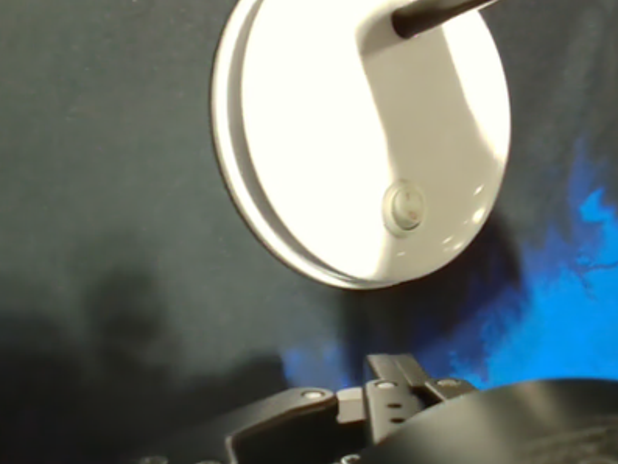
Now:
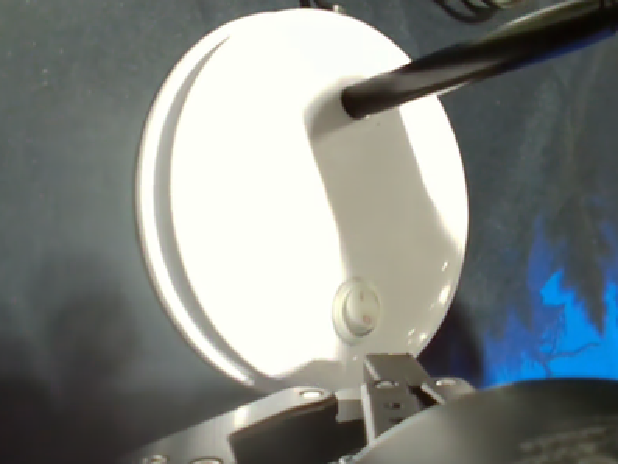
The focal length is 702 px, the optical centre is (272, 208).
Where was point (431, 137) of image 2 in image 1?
[475, 57]
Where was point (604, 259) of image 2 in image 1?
out of view
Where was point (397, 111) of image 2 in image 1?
[441, 28]
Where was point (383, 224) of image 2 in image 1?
[429, 135]
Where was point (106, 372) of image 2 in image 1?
[189, 257]
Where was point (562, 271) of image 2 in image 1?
[602, 190]
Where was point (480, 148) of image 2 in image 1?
[523, 72]
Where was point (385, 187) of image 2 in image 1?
[430, 102]
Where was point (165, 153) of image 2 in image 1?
[236, 69]
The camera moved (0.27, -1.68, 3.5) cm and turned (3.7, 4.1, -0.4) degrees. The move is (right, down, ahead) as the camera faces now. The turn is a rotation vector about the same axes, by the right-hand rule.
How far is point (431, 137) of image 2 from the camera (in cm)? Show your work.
Match in image 1: (475, 57)
Lens distortion: small
With the camera's turn undone = (475, 57) rotated by (-3.7, -4.1, 0.4) degrees = (420, 107)
Shift in y = 107 − 137 = -30 px
Pixels from centre = 107 − 208 = -101 px
Depth = (focal length × move down − pixels from centre × move ahead) ÷ shift = (702 × (-1.68) − (-101) × 3.5) ÷ (-30) = (-1179.36 − (-353.5)) ÷ (-30) = -825.86 ÷ (-30) = 27.5 cm
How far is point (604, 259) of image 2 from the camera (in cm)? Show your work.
Match in image 1: out of view, so can't triangulate
Depth by eye ≈ 40.0 cm
